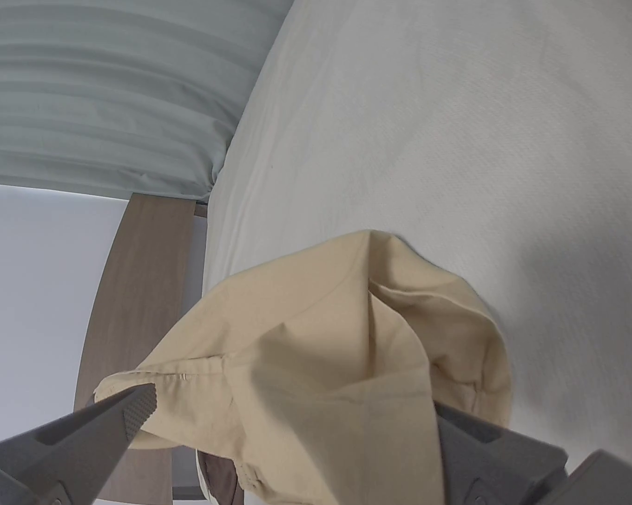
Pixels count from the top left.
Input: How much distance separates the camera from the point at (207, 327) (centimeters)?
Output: 20.8 cm, roughly.
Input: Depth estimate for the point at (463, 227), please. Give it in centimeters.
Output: The point at (463, 227) sits about 13.9 cm away.
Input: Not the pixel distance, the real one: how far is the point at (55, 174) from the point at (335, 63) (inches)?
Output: It comes to 60.2 in.
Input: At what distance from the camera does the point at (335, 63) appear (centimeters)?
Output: It's roughly 30.5 cm from the lens.
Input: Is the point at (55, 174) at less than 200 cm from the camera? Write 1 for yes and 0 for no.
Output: 1
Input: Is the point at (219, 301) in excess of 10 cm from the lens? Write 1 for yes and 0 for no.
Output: 1
